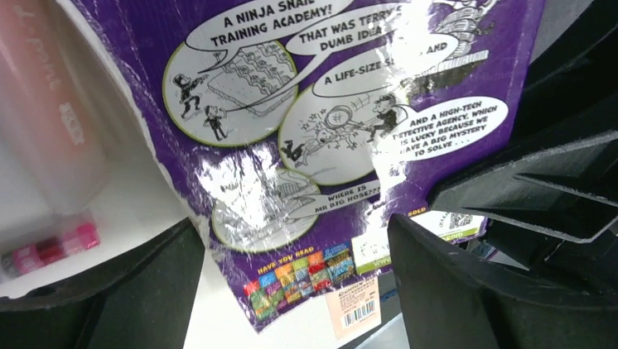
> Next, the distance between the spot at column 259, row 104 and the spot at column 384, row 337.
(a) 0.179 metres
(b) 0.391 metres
(b)
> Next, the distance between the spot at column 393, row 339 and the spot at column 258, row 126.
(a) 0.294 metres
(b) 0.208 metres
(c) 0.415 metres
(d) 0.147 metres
(c)
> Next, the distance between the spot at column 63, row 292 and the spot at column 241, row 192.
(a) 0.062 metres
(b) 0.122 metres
(a)
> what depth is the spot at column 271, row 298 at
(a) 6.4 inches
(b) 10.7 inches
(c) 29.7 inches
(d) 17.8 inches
(a)
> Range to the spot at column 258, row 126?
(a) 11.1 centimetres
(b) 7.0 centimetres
(a)
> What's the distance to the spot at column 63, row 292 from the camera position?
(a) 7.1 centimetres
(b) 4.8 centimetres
(a)
